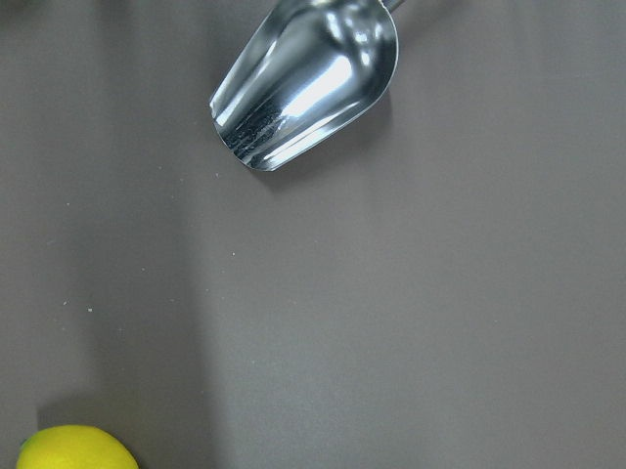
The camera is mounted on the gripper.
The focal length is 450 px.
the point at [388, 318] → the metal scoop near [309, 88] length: 19cm
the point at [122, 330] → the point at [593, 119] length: 41cm
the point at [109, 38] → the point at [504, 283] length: 36cm
